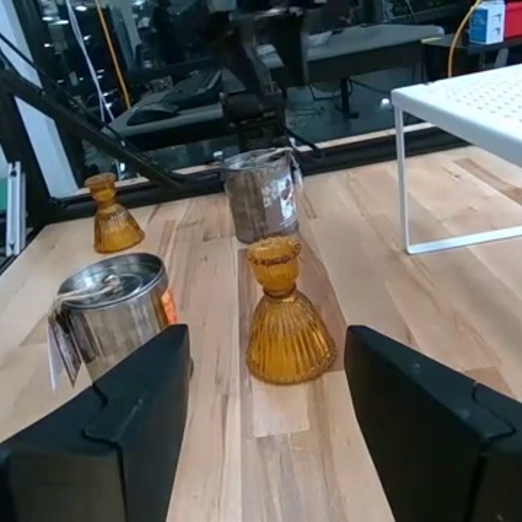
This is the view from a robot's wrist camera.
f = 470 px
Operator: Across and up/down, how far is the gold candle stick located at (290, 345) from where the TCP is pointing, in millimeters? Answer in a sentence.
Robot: 31 mm to the right and 115 mm down should do it.
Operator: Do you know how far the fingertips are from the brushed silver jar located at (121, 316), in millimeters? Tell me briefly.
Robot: Around 217 mm to the brushed silver jar located at (121, 316).
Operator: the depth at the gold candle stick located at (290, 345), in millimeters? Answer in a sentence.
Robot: The gold candle stick located at (290, 345) sits about 332 mm away.
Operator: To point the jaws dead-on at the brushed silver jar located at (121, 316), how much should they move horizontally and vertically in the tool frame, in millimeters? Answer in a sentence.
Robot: The sideways and vertical offset from the gripper's axis to the brushed silver jar located at (121, 316) is 83 mm to the left and 86 mm down.
